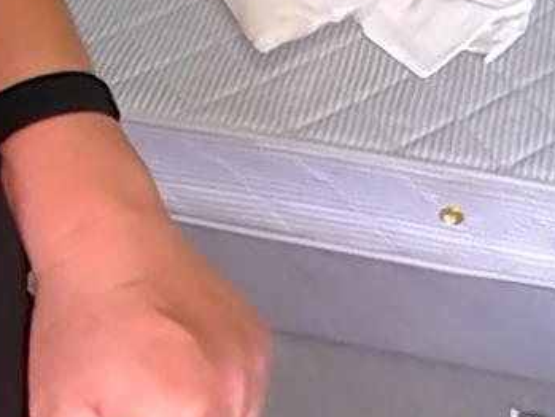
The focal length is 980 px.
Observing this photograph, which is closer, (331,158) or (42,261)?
(42,261)

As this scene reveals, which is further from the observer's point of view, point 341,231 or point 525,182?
point 341,231

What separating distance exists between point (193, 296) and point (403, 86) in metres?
0.987

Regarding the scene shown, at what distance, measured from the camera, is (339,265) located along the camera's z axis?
57.21 inches

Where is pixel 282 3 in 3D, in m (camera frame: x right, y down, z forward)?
(0.007, -0.293, 1.400)

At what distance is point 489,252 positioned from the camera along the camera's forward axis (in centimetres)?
137.5

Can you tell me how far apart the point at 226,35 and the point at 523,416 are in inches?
28.83

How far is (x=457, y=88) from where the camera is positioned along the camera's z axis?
4.493ft

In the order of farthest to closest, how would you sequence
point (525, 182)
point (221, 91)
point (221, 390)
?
point (221, 91) → point (525, 182) → point (221, 390)

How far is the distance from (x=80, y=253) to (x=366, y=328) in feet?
3.859

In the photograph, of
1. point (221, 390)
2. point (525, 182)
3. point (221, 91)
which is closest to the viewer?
point (221, 390)

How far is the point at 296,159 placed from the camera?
1.339 metres

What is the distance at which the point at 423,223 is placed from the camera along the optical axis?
1.362 m

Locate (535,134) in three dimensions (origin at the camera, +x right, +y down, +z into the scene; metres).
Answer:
(0.350, -0.100, 1.315)

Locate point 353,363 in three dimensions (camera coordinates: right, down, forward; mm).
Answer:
(121, 244, 1565)

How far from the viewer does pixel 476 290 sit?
56.66 inches

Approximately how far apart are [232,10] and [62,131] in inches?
39.82

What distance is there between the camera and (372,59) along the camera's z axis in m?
1.413

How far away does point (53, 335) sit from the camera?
0.413 metres

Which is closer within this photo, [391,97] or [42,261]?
[42,261]

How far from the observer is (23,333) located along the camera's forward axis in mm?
416

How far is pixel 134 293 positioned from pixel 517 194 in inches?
37.57

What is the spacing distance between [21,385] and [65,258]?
5.4cm
